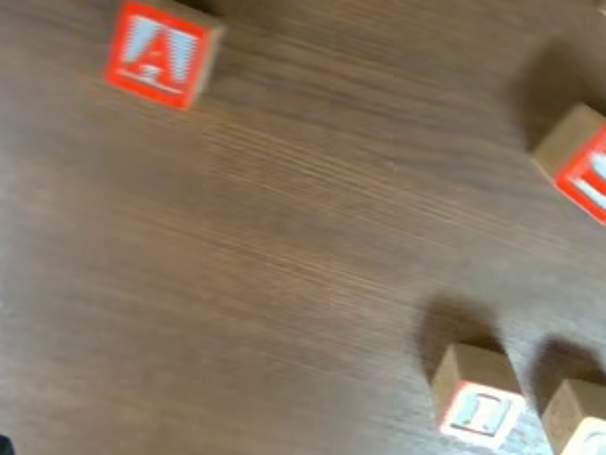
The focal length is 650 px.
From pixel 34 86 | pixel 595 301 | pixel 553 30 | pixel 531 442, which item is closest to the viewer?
pixel 553 30

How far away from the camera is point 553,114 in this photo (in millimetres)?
254

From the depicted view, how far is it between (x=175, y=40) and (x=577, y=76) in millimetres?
153

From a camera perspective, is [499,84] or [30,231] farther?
[30,231]

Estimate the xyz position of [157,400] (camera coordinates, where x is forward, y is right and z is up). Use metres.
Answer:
(0.324, -0.072, -0.086)

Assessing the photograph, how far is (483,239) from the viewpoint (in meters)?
0.278

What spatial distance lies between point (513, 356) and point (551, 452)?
1.86 inches

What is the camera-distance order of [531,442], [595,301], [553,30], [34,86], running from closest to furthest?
[553,30]
[34,86]
[595,301]
[531,442]

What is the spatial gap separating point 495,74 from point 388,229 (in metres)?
0.078

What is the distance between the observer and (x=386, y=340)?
0.302 metres

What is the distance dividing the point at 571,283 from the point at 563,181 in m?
0.069

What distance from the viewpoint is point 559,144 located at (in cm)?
24.6

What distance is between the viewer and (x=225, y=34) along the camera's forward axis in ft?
0.821

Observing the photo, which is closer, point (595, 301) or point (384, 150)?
point (384, 150)

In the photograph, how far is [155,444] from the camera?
0.336 metres

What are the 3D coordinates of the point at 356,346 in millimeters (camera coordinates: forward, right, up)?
(304, 26, -56)

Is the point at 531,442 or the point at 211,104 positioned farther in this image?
the point at 531,442

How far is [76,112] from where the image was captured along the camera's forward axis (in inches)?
10.47

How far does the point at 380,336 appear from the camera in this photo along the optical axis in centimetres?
30.2

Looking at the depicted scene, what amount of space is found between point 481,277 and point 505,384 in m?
0.048

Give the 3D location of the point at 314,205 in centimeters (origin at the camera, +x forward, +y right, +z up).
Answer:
(27.7, 0.5, 0.9)

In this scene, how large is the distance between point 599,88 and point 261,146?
0.449ft

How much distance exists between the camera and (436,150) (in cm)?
26.4
